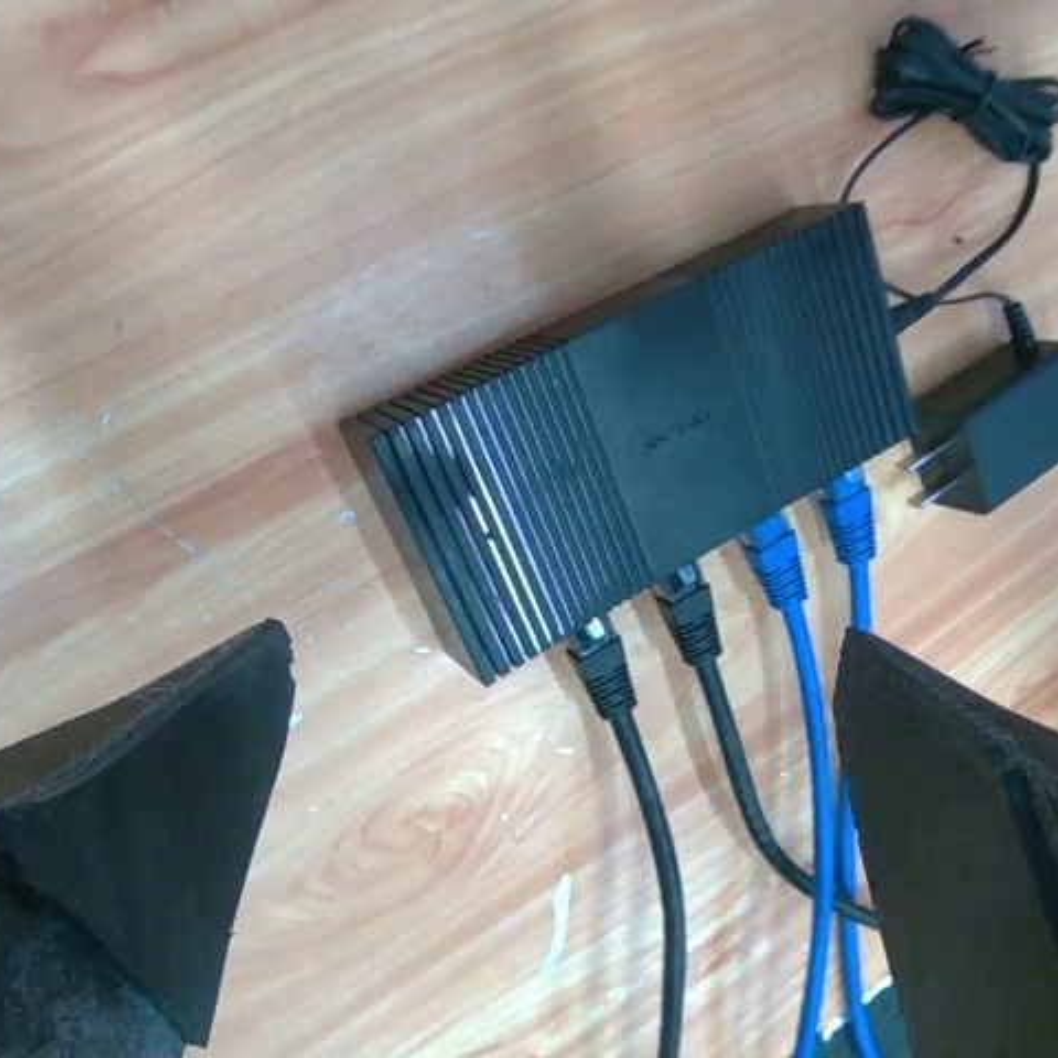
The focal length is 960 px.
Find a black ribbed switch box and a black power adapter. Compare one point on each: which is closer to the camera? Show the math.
Black ribbed switch box: at (594, 452), depth ≈ 22.2 cm
Black power adapter: at (1001, 417), depth ≈ 28.5 cm
Depths: 22.2 < 28.5
Answer: black ribbed switch box
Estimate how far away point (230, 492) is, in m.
0.22
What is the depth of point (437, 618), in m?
0.23
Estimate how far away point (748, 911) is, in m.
0.31
